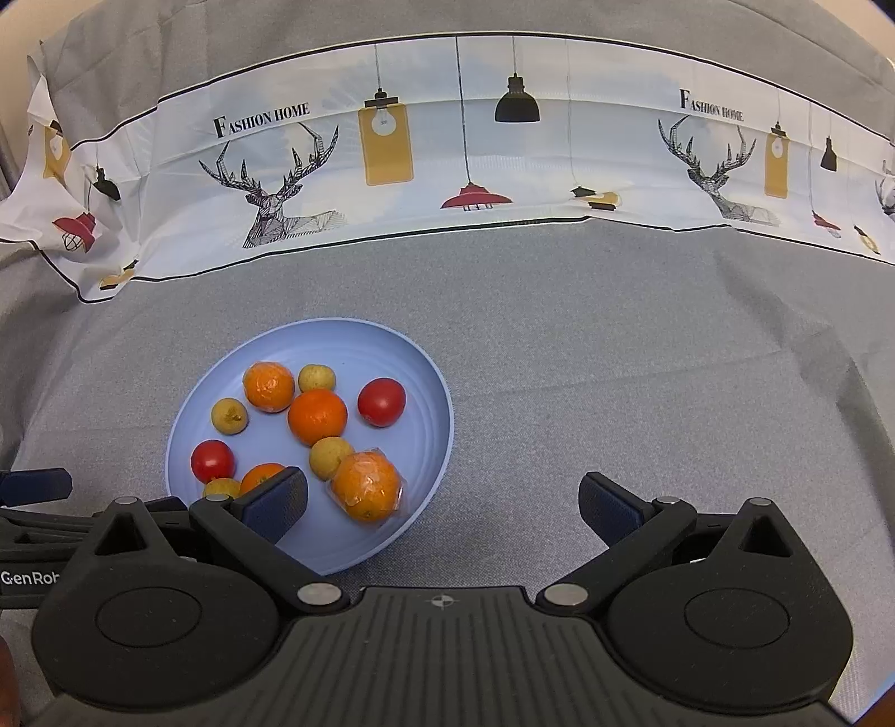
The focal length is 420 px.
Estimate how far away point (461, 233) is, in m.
0.413
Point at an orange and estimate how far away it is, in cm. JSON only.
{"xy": [318, 415], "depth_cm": 25.3}
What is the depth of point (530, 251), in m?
0.386
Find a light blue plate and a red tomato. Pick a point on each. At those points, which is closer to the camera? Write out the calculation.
Light blue plate: at (362, 352), depth ≈ 30.7 cm
Red tomato: at (380, 402), depth ≈ 26.2 cm
Comparison: 26.2 < 30.7
Closer to the camera: red tomato
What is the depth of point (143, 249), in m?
0.471
